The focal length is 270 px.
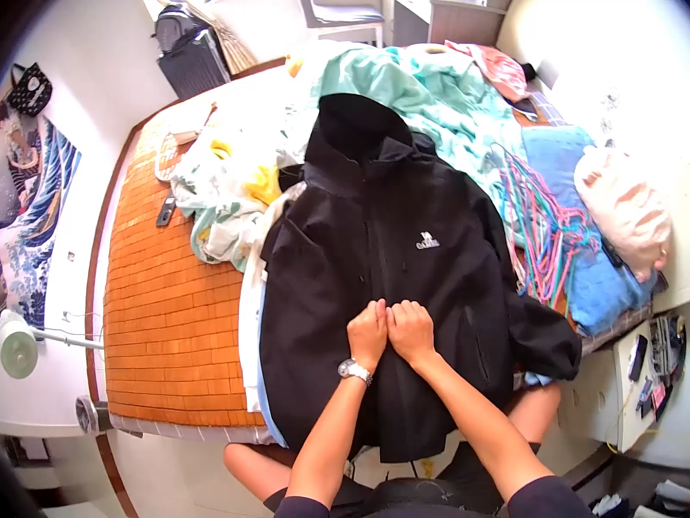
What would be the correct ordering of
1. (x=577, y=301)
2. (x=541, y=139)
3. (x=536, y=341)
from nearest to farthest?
(x=536, y=341)
(x=577, y=301)
(x=541, y=139)

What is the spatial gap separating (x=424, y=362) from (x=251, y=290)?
420 millimetres

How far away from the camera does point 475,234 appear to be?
0.534m

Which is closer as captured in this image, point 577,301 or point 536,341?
point 536,341

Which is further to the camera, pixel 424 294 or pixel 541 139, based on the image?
pixel 541 139

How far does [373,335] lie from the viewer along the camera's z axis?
49.4 cm

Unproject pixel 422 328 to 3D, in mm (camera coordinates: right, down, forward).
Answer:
(152, 137, 496)

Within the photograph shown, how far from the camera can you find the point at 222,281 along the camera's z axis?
670 mm

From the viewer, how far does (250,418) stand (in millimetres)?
524

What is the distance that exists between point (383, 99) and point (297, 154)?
342 millimetres

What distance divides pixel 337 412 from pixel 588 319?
2.238 ft

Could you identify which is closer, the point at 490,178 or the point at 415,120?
the point at 490,178

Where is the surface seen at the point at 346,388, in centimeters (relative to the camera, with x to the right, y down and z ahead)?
(0.0, 22.4, 42.3)

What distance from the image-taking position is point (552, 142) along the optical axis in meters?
0.622

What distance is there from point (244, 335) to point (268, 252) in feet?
0.672

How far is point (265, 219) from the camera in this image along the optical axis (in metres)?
0.647

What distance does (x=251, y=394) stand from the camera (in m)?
0.529

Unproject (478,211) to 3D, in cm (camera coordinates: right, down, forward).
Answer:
(29.5, -10.8, 53.4)

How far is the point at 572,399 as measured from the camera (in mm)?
651

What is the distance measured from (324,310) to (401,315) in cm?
15.3

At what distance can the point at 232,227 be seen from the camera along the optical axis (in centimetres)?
63.1

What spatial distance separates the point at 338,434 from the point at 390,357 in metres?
0.200

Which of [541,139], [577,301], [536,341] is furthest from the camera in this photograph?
[541,139]
